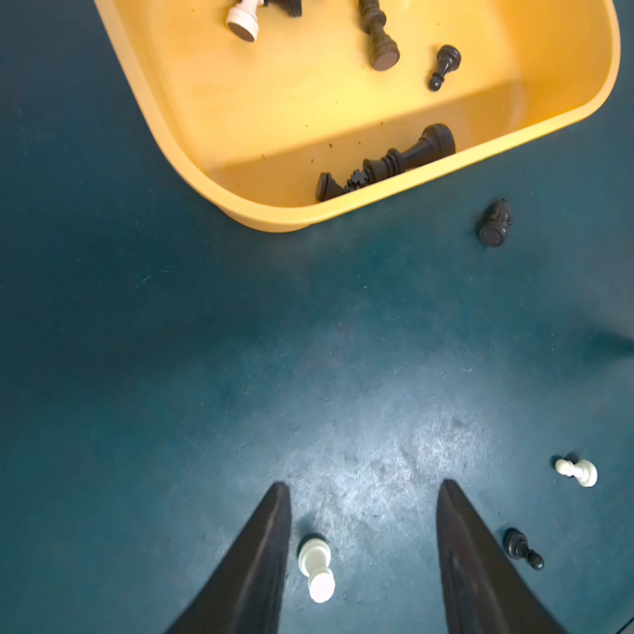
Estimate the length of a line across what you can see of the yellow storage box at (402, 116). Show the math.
Actual span ≈ 20.0 cm
Opposite edges: (144, 116), (588, 116)
Apparent span = 588 - 144 = 444 px
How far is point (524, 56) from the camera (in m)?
0.229
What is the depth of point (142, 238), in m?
0.177
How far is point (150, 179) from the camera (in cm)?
17.9
